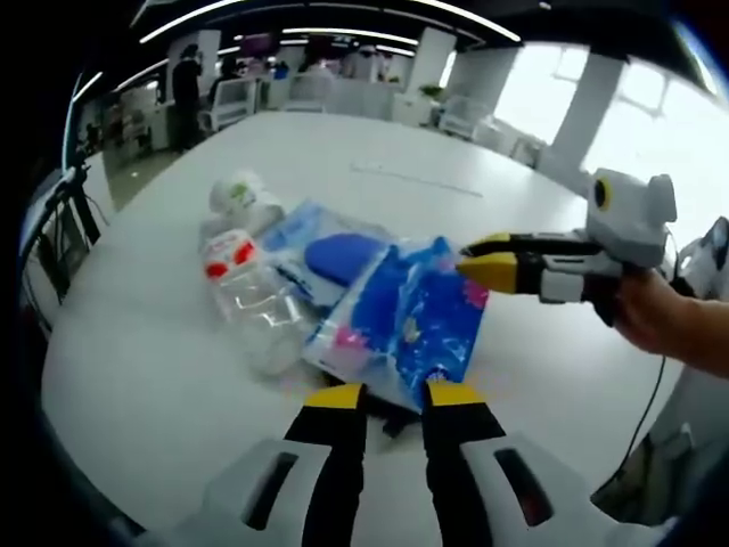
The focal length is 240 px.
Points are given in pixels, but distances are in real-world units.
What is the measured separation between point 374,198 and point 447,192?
172 mm

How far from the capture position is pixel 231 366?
15.6 cm

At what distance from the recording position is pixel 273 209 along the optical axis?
0.738 feet

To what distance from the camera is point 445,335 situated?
0.164 meters

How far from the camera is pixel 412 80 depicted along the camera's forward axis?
3.786m

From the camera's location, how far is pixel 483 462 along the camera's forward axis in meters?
0.053

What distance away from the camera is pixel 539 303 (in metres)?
0.291

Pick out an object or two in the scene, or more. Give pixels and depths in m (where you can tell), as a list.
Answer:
- white cup [242,194]: 0.210 m
- pale blue pouch [299,223]: 0.256 m
- blue patterned packet [404,313]: 0.163 m
- clear bottle [245,291]
- white table [148,376]

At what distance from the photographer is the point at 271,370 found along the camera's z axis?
0.536ft

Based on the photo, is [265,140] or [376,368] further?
[265,140]

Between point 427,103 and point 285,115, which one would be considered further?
point 427,103

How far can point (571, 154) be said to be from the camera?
1889mm

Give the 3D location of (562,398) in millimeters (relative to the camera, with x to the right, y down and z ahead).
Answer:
(196, 132, 196)

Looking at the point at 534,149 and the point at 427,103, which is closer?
the point at 534,149

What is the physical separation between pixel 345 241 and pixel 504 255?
160 mm

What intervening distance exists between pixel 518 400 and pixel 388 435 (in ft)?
0.444

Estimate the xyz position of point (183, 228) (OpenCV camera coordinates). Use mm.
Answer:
(-276, -71, 235)

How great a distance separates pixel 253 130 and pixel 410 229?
615mm
